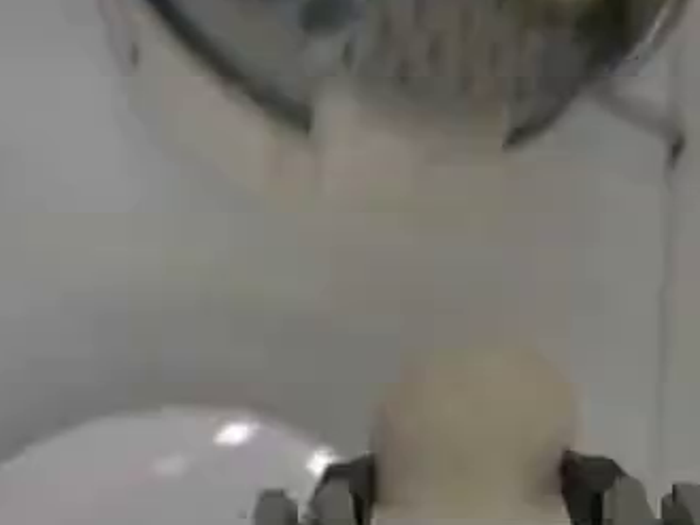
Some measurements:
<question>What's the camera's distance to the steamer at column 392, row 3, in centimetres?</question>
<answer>~34.7 centimetres</answer>
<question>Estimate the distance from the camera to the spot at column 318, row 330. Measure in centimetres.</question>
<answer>~46.4 centimetres</answer>
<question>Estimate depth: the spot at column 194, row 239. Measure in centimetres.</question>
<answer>~45.3 centimetres</answer>
